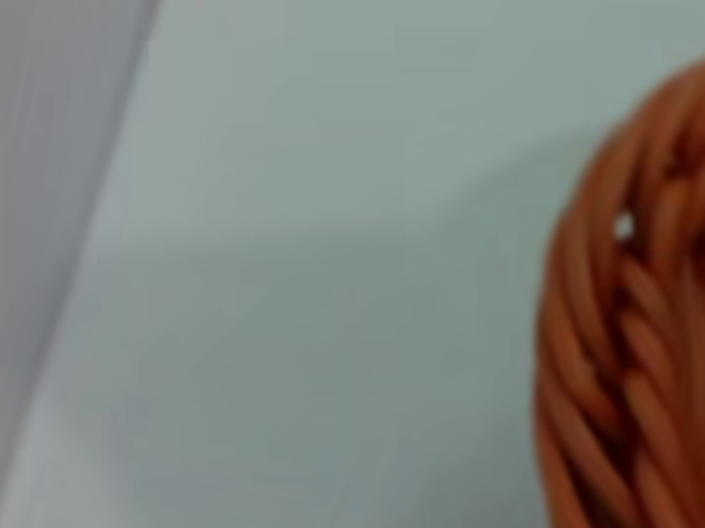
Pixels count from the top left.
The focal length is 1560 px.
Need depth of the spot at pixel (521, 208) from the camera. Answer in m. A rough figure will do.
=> Roughly 0.28 m.
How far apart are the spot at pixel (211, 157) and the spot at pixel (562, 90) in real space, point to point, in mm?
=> Roughly 69 mm.
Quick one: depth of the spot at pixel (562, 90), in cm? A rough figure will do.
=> Roughly 29 cm.
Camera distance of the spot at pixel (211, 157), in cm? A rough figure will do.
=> Roughly 30 cm.
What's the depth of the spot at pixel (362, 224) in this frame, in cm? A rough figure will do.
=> Roughly 29 cm.
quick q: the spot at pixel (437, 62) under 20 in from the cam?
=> Yes.
